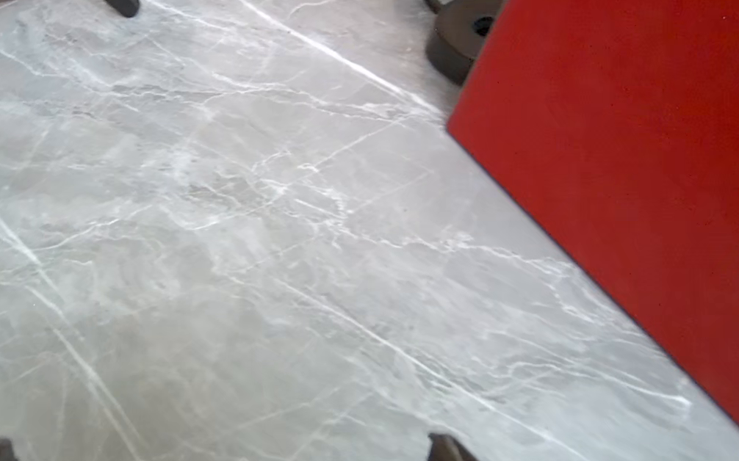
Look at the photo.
What distance is point column 721, row 429 from the camera at? No need to be exact.
22cm
For this image, determine the depth of point column 590, row 384. No need to be exact.
22cm
Camera-to-point column 350, row 173 range? No need to be exact.
25cm
